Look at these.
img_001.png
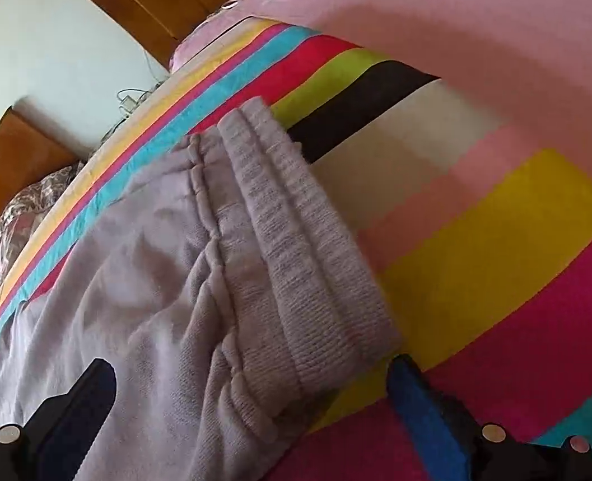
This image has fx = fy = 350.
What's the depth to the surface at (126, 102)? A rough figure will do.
around 119 cm

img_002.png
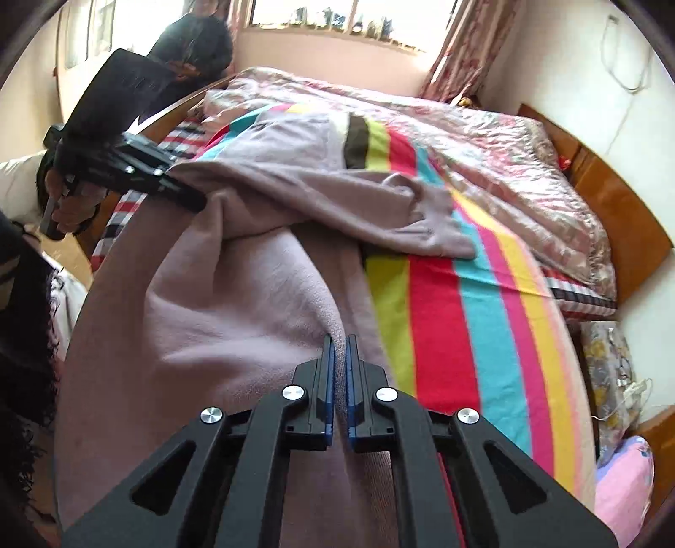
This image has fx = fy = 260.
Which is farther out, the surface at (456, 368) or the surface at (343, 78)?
the surface at (343, 78)

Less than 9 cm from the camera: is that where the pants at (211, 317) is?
nope

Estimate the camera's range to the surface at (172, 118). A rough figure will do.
around 66 cm

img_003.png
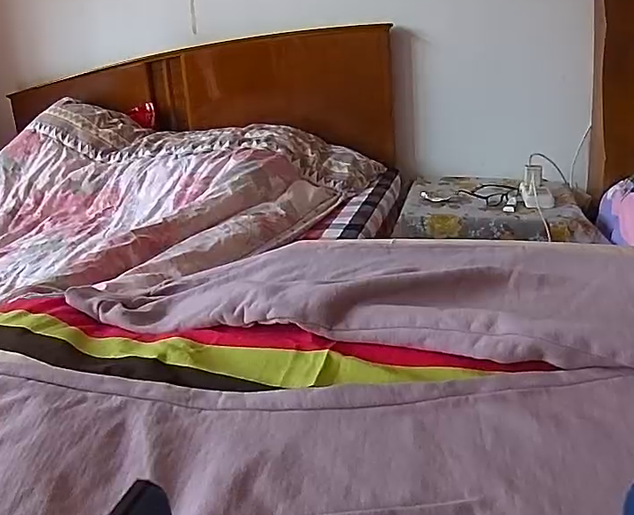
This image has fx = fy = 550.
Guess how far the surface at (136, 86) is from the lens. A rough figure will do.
around 180 cm

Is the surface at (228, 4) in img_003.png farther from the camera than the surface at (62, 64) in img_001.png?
yep

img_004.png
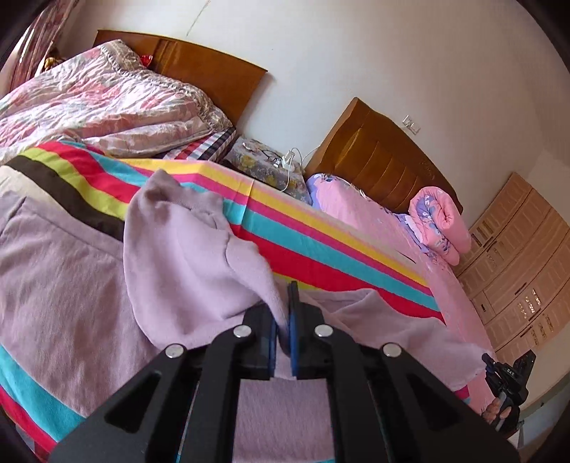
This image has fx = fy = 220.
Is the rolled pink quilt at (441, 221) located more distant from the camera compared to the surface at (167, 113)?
yep

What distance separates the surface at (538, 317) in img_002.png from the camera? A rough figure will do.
around 27 cm

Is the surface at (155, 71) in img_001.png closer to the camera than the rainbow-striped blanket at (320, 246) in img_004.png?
nope

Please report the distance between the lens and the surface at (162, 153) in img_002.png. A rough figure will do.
around 19 cm

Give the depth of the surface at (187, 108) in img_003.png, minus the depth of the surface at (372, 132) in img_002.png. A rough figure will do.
135 cm

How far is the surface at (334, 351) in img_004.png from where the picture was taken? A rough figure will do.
around 7 cm

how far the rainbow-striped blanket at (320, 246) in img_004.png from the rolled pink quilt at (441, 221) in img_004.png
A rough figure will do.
around 138 cm

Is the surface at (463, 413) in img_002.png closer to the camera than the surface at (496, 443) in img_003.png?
yep

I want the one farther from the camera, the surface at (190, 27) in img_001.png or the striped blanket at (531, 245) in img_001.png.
the surface at (190, 27) in img_001.png

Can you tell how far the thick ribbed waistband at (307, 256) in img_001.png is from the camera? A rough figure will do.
around 12 cm

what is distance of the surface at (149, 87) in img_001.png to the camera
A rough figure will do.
around 138 cm

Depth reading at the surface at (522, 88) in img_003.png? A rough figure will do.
around 154 cm

